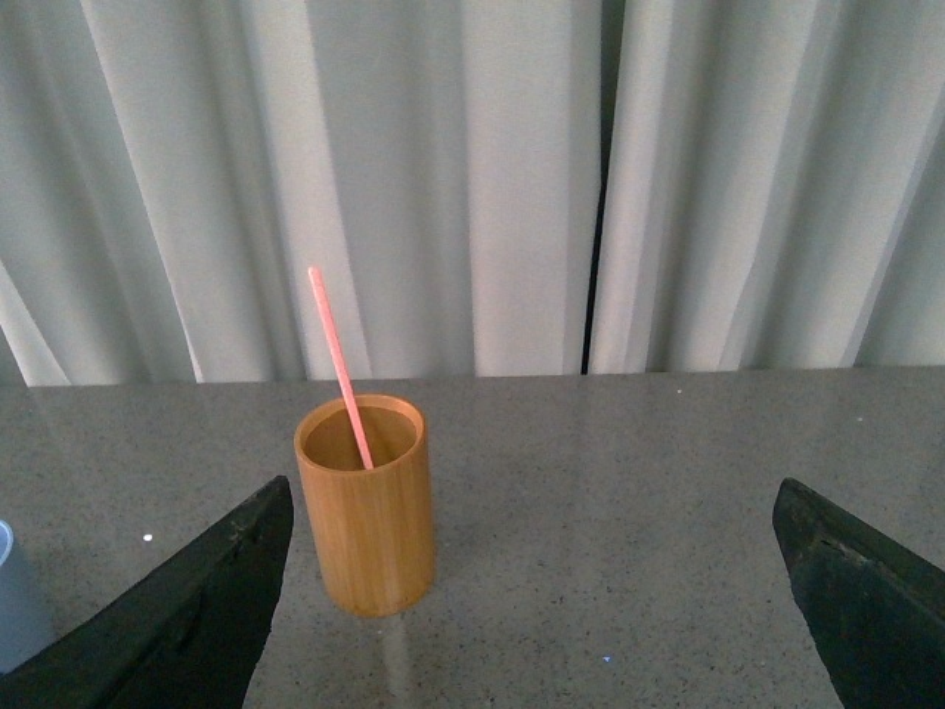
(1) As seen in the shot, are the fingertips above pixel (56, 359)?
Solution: No.
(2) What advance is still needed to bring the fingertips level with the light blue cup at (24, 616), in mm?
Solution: Close to 141 millimeters.
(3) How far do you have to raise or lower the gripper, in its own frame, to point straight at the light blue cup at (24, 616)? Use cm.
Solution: It's 22.7 centimeters down in the gripper's frame.
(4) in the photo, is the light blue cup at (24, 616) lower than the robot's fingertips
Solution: Yes.
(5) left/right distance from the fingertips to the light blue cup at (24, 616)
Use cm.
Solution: Maybe 26.9 centimeters left.
